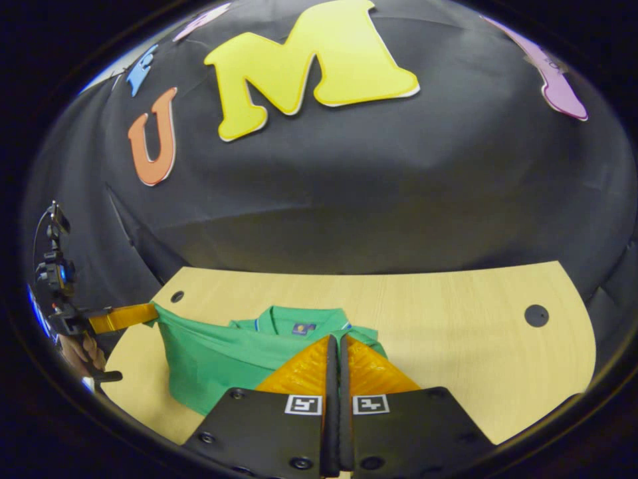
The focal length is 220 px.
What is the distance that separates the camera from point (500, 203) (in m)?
0.244

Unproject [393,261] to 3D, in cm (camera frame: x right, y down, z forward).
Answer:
(14.4, 4.9, 39.1)

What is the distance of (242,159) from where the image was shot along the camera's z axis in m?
0.347

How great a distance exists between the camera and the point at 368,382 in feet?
0.253

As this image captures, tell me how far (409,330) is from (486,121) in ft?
1.232

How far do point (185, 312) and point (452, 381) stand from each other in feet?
1.919

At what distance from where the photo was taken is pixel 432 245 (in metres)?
0.342

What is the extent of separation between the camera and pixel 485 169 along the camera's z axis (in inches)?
8.74

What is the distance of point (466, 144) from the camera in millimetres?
212

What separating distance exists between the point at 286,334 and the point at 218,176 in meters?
0.368

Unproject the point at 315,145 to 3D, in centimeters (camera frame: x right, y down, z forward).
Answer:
(-0.8, -16.1, 29.4)

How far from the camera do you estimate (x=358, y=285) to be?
0.411 meters

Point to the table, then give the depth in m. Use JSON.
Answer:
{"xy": [461, 346], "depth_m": 0.222}

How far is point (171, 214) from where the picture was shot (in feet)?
1.607

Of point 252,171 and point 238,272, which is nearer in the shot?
point 252,171

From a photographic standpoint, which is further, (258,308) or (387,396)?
(258,308)

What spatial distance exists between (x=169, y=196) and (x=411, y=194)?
0.566 metres

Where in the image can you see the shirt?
(209, 358)

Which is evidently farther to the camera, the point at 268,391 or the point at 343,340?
the point at 343,340
